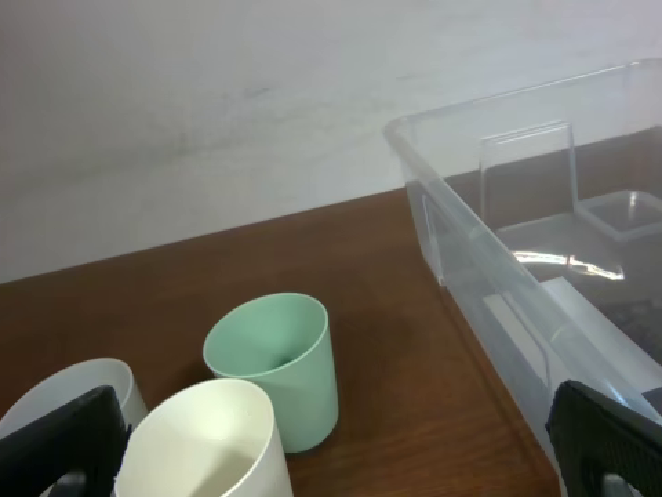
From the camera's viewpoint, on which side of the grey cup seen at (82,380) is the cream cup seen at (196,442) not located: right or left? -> left
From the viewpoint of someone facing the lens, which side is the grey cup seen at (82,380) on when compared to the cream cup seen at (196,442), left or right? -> right
